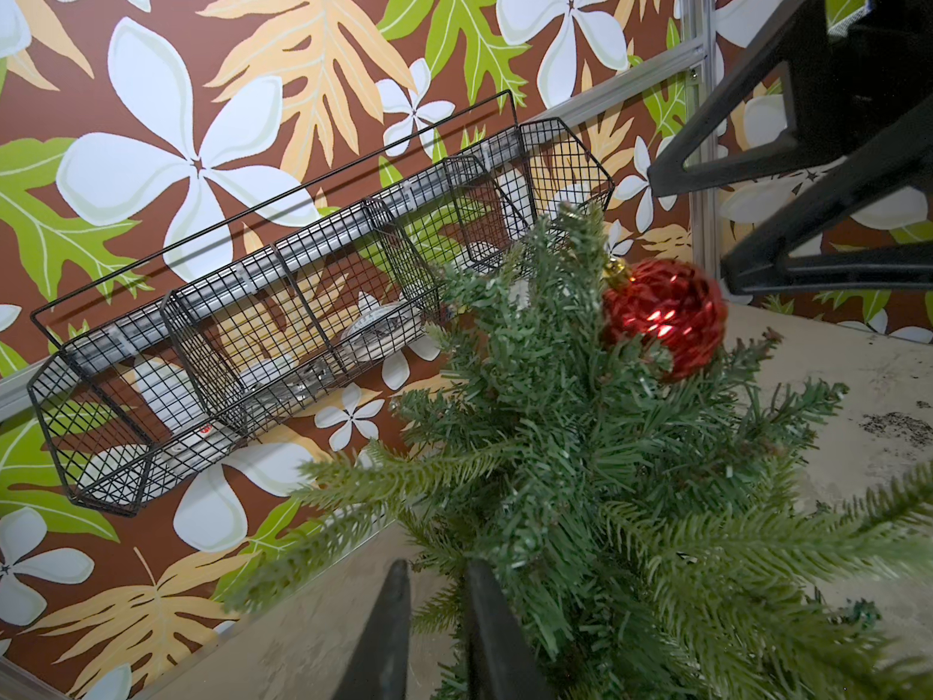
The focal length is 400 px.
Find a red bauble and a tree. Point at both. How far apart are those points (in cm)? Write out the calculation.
Red bauble: pixel (665, 301), depth ≈ 17.4 cm
Tree: pixel (605, 478), depth ≈ 19.9 cm
Gap in the image plane ≈ 8.0 cm
Depth gap = 19.9 - 17.4 = 2.5 cm
Total distance = √(gap in the image plane² + depth gap²) = √(8.0² + 2.5²) = 8.4 cm
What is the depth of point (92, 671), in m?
0.523
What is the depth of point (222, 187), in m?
0.423
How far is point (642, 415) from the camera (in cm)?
17.6
